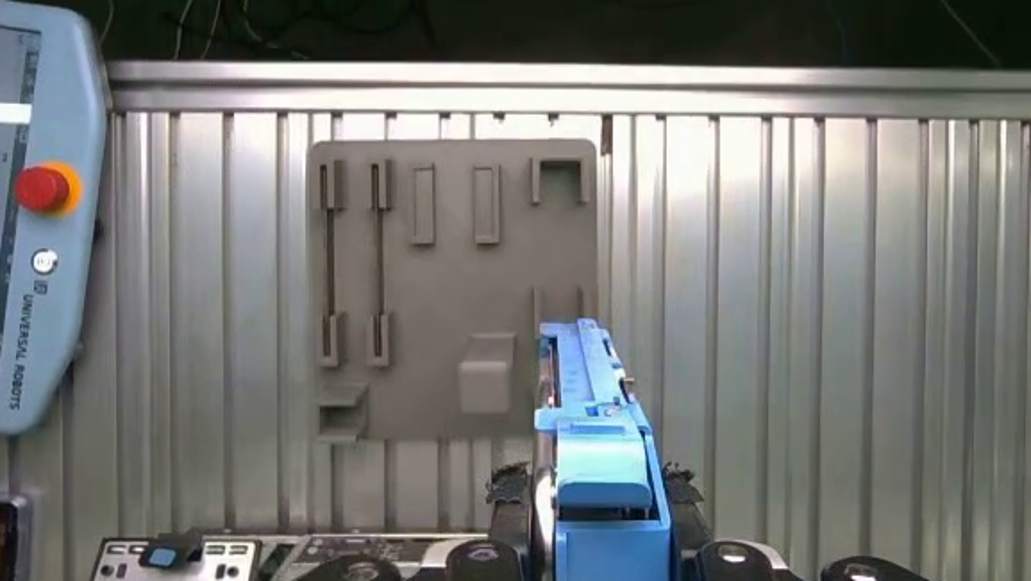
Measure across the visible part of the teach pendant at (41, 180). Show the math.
True size: about 28.2 cm
Edge pixels: (41, 6), (41, 415)
Size in the image = 415 - 6 = 409 px
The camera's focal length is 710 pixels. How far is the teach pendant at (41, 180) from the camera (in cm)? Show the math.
Depth = focal length * true size / size in the image = 710 * 28.2 / 409 = 49.0 cm
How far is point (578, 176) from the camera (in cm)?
51.8
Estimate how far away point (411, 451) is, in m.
0.524
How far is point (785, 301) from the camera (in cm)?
53.0
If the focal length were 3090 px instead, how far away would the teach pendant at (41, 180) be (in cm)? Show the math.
Depth = focal length * true size / size in the image = 3090 * 28.2 / 409 = 213.1 cm
